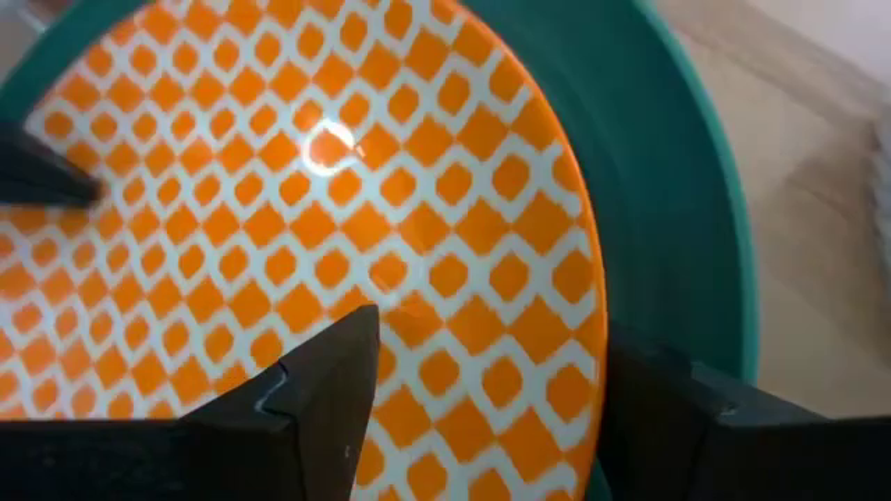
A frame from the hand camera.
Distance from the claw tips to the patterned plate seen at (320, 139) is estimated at 7 cm.
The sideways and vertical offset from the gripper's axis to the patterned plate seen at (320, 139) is 5 cm left and 4 cm up.
